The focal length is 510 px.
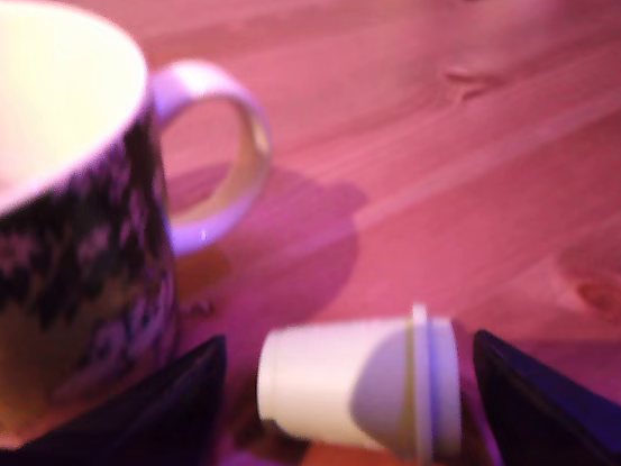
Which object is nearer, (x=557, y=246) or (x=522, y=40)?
(x=557, y=246)

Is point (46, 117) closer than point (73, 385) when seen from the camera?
No

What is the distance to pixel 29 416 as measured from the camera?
9.7 cm

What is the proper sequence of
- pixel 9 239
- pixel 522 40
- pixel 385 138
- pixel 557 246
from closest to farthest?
pixel 9 239, pixel 557 246, pixel 385 138, pixel 522 40

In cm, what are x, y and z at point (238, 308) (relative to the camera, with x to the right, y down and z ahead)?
(-2.2, 2.3, 15.6)

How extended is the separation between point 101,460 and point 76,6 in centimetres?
31.0

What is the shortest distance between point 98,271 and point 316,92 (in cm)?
18.5

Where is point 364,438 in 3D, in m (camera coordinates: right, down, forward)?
(0.012, 0.045, 0.112)

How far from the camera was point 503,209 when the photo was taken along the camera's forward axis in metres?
0.194

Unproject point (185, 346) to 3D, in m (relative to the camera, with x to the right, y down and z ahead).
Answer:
(-0.035, 0.032, 0.146)

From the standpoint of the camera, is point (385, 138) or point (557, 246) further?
point (385, 138)

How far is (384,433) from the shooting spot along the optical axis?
10.9 centimetres

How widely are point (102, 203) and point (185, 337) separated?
74mm

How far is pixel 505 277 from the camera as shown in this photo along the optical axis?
0.554 ft

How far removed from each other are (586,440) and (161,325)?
0.089m

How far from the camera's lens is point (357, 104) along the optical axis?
0.245 m

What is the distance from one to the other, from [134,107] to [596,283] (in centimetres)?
15.4

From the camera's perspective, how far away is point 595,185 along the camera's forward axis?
0.207 meters

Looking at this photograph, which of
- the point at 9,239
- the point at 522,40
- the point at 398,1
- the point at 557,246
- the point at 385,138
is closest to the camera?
the point at 9,239

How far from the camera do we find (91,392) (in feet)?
0.343

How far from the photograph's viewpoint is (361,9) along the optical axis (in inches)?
12.99

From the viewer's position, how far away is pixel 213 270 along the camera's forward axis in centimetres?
16.6

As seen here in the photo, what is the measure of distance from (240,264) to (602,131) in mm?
182
